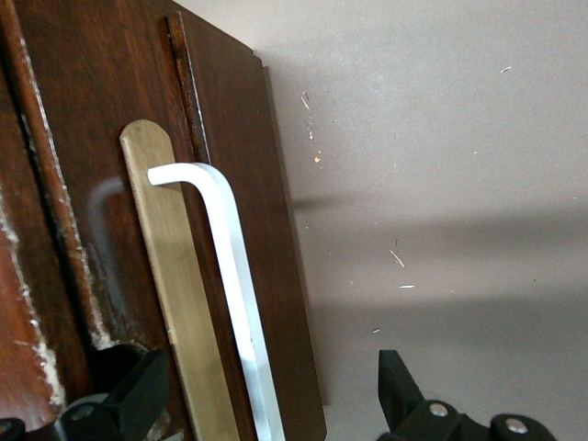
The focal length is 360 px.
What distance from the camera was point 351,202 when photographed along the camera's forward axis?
281mm

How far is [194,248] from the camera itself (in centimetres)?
17.4

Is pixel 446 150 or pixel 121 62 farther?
pixel 446 150

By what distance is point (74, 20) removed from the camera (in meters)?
0.128

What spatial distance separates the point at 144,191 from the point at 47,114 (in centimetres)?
4.4

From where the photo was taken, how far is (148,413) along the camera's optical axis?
0.426 ft

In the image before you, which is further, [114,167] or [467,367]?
[467,367]

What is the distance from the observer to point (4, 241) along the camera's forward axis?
4.16 inches

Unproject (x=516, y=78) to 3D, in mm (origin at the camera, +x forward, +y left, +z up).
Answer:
(229, -143, 95)

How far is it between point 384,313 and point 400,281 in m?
0.031

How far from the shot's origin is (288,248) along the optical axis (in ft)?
0.924

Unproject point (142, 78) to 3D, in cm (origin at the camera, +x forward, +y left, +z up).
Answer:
(15.7, 6.9, 6.5)

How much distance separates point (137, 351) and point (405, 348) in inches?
8.71

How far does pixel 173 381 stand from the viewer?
152 millimetres

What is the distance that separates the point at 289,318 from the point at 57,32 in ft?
0.700

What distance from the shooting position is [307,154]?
28.5 centimetres

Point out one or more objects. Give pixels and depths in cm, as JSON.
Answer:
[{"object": "brass plate", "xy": [174, 276], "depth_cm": 15.8}, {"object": "handle", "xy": [269, 390], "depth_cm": 16.2}]

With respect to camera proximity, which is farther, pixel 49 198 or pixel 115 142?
pixel 115 142
